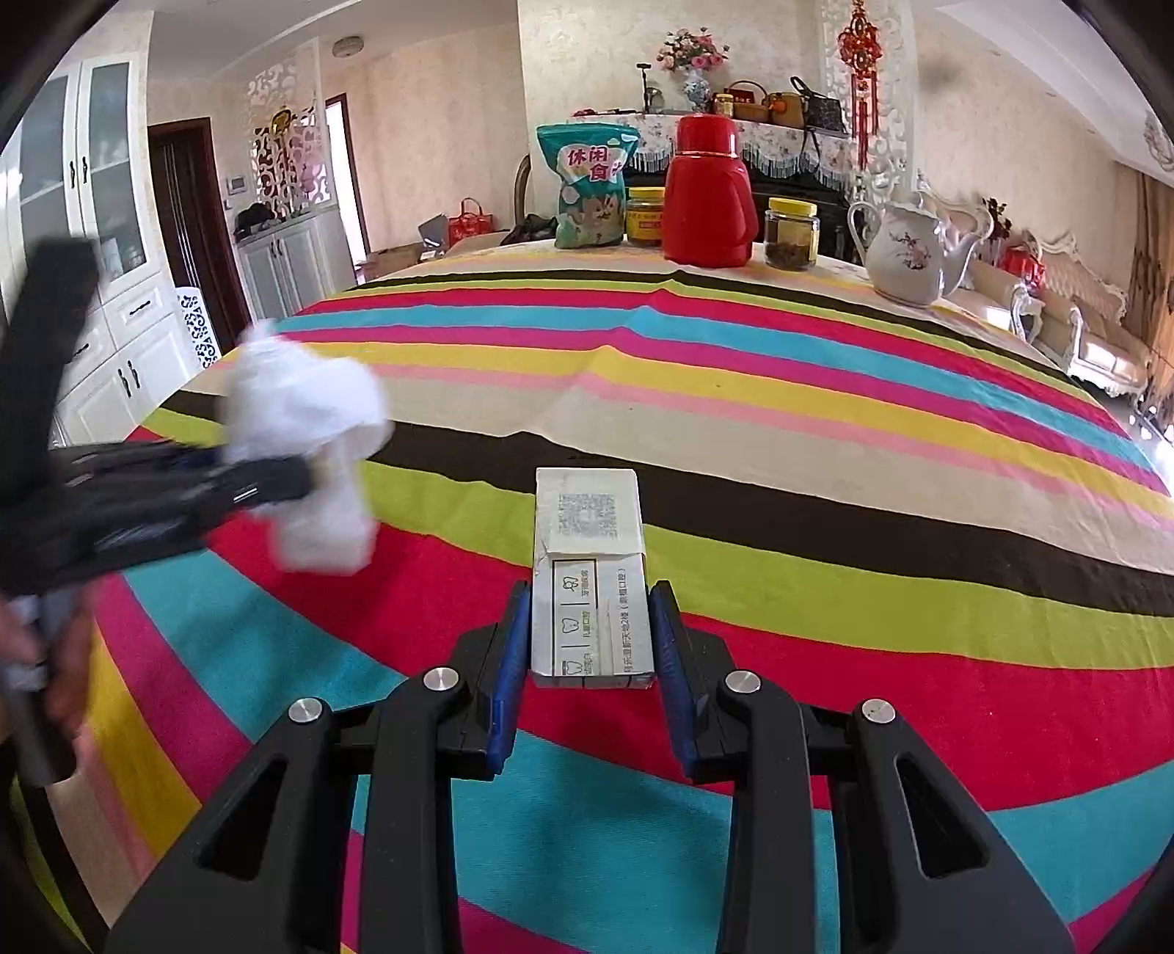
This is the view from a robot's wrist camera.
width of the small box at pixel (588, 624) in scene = 30 mm.
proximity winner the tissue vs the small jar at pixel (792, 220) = The tissue.
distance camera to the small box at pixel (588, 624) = 111 mm.
